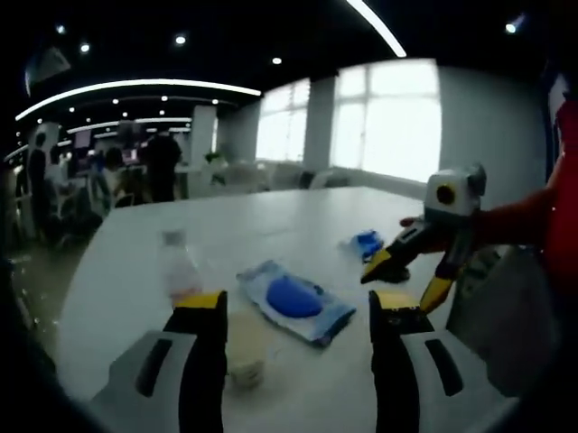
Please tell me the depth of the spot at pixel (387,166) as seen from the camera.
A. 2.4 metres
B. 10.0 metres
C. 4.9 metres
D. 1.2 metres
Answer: A
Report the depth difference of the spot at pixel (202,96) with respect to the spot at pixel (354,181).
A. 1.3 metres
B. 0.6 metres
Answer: A
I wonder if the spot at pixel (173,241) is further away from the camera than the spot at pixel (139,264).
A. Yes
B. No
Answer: B
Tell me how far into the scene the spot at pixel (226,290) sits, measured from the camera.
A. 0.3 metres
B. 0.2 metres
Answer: A
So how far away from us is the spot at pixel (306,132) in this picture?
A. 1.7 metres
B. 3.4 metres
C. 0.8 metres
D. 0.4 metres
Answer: B
